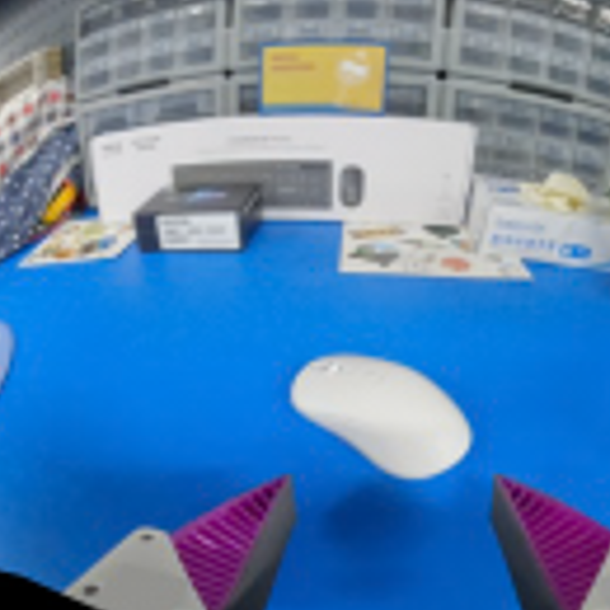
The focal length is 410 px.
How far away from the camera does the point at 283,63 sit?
1.384 ft

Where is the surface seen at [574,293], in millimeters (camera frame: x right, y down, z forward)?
(287, -16, 374)

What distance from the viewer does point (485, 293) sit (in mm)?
379

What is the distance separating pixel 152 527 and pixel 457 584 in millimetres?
169

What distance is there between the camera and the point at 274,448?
24.5 cm

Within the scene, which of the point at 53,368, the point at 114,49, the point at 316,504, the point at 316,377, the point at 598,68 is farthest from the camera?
the point at 114,49

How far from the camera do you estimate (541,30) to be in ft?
1.262

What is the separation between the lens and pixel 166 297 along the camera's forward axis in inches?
15.60

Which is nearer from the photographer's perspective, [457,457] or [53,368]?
[457,457]

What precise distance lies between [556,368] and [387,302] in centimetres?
16.2

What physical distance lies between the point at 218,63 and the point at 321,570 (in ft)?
1.888

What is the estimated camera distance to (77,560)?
0.573 ft

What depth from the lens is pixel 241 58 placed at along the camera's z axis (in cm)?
47.9

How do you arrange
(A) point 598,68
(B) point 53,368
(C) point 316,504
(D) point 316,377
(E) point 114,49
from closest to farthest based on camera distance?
(C) point 316,504
(D) point 316,377
(B) point 53,368
(A) point 598,68
(E) point 114,49

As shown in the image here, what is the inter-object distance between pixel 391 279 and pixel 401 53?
304mm

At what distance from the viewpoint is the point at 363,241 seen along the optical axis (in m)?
0.473

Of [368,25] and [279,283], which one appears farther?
[368,25]

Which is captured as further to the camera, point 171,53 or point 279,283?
point 171,53

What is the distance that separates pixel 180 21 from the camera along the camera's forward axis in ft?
1.500

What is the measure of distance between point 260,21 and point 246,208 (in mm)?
266

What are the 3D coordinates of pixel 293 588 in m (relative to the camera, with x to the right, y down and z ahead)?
(-0.013, 0.140, 0.169)

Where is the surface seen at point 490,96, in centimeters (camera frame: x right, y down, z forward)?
(23.2, -28.4, 45.5)

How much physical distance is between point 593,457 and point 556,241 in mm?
287
